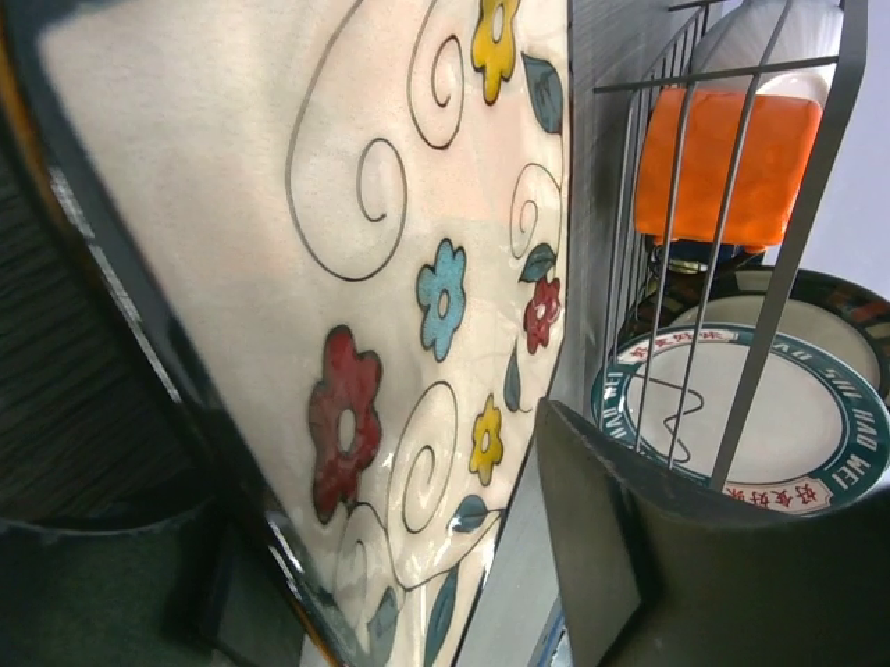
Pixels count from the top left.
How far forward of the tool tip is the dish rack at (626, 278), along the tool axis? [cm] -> 24.2 cm.
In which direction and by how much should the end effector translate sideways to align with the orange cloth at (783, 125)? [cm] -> Right 18.5 cm.
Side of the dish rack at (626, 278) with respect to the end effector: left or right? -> Right.
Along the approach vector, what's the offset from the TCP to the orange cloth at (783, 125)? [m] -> 0.188 m.
